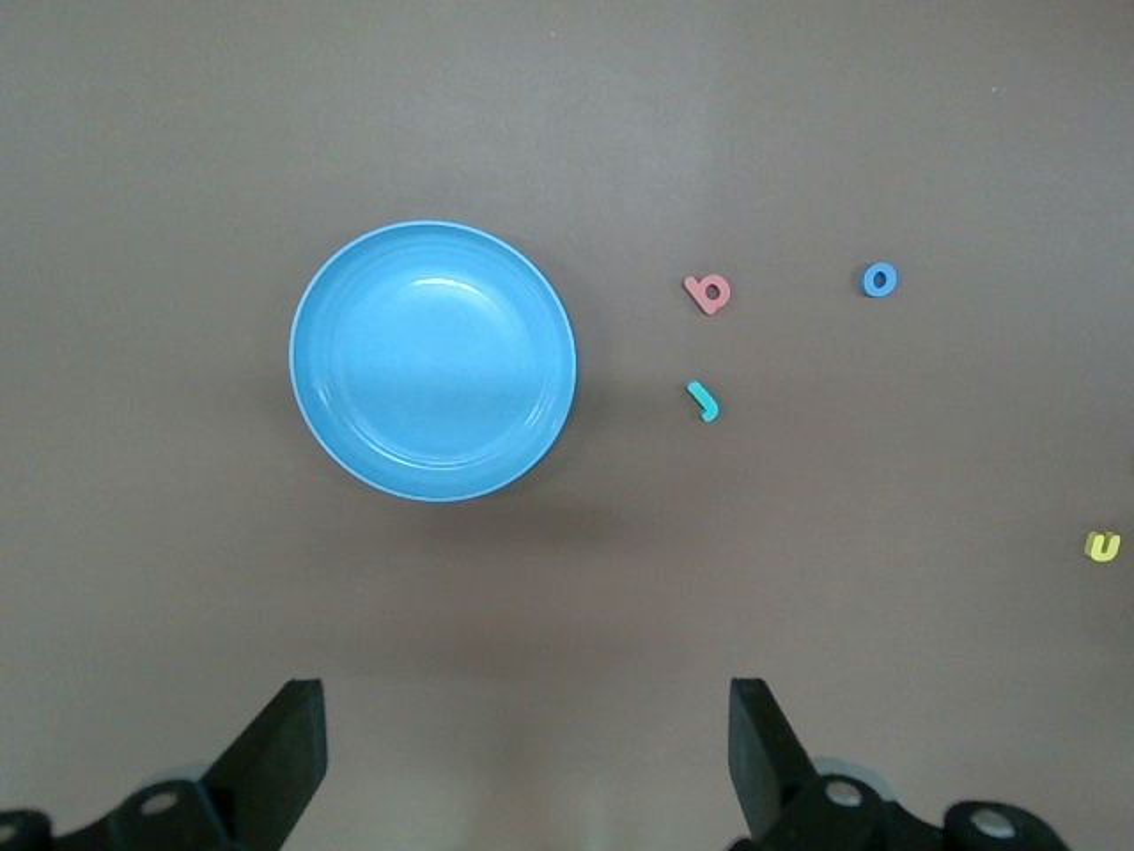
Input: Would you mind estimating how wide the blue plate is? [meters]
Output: 0.196m
